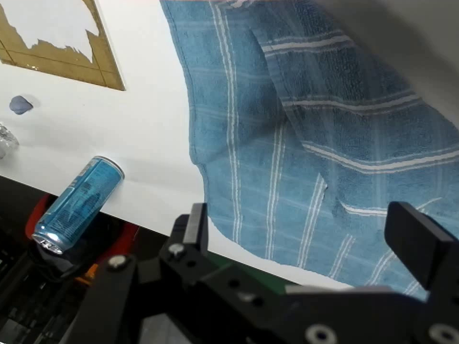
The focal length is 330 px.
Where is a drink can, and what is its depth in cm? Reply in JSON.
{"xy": [64, 221], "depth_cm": 50.3}
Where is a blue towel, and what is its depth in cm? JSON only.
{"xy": [322, 144], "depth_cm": 33.2}
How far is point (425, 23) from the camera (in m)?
0.240
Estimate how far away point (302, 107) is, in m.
0.317
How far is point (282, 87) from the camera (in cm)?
31.1
